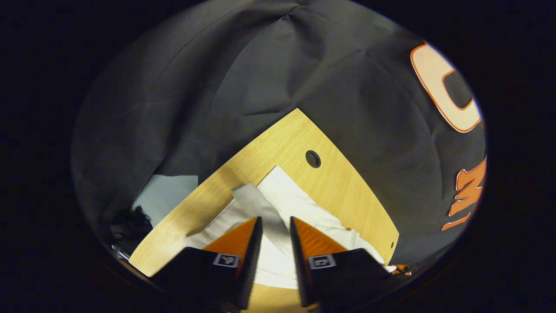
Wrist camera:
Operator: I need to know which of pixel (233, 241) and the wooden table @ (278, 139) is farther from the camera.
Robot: wooden table @ (278, 139)
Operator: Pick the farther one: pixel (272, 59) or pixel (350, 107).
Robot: pixel (350, 107)
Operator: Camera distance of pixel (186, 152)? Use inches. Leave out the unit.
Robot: 22.9
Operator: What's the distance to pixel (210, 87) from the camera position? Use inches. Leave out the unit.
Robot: 12.3
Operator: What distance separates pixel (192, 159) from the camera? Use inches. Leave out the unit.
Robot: 25.4
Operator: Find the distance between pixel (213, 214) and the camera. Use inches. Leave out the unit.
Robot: 7.5
